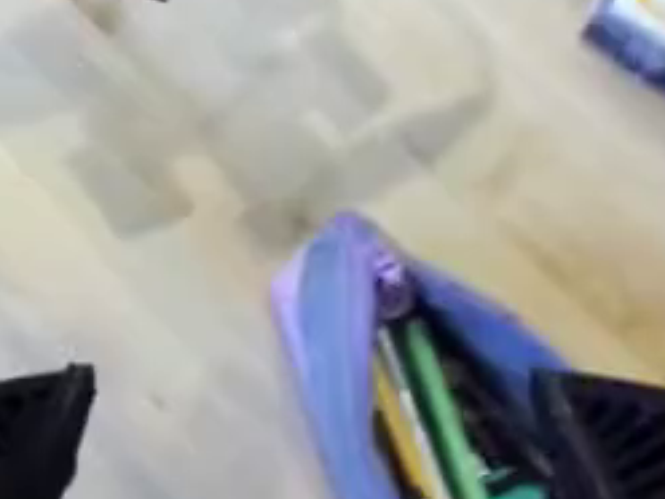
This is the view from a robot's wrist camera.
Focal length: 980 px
### which of the surface at x=462, y=14 and the bag at x=347, y=328 does the camera see from farther away
Format: JSON
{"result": "surface at x=462, y=14"}

### Find the depth of the surface at x=304, y=65. I need it in inches. Format: JSON
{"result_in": 23.4}

### Distance of the surface at x=400, y=430 from the lens in inches? Format: JSON
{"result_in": 17.3}

### Give me the depth of the surface at x=352, y=17. I need it in inches. Format: JSON
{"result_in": 24.3}

### How far is the surface at x=596, y=108 from me, looking through this camera in inches? Format: JSON
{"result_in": 24.1}

### Is the surface at x=660, y=57 more than 43 inches from where the picture was taken? Format: JSON
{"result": false}

### Distance between the bag at x=347, y=328 and the surface at x=660, y=57 please
I need it in inches. Format: JSON
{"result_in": 12.3}

